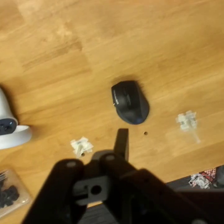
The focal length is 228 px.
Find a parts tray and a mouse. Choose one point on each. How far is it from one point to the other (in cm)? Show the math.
Parts tray: at (23, 195), depth ≈ 56.9 cm
Mouse: at (130, 102), depth ≈ 46.5 cm
Gap in the image plane ≈ 35.4 cm
Depth gap = 56.9 − 46.5 = 10.4 cm
Straight-line distance = √(gap in the image plane² + depth gap²) = √(35.4² + 10.4²) = 36.9 cm
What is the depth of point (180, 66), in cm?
47.6
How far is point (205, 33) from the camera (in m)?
0.456
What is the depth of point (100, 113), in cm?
50.8
